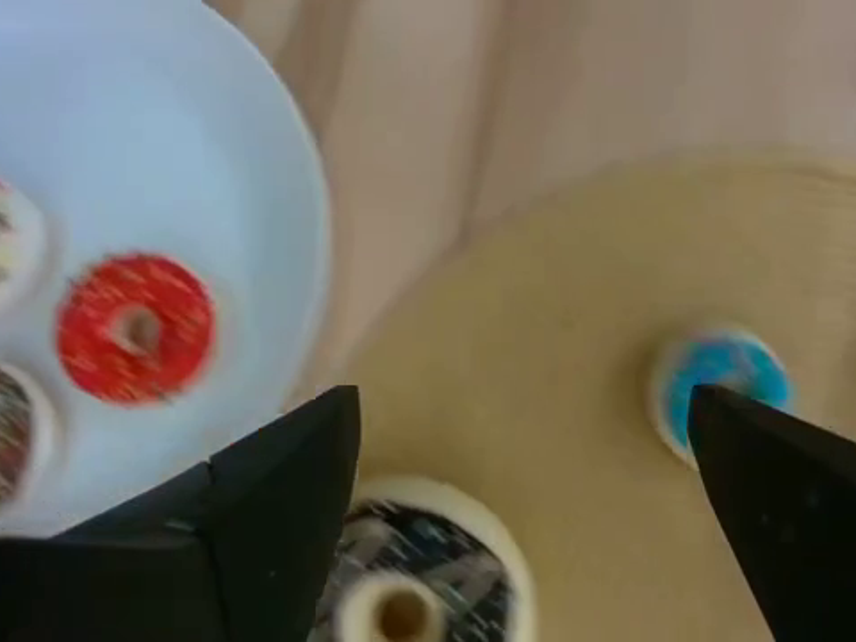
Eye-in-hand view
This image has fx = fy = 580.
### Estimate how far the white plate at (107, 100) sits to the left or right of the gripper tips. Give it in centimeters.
Around 14.5 centimeters left.

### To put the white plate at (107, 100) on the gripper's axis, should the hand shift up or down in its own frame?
You'd move up.

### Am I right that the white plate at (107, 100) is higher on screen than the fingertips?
Yes.

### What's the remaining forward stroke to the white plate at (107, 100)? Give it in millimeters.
Looks like 123 millimeters.

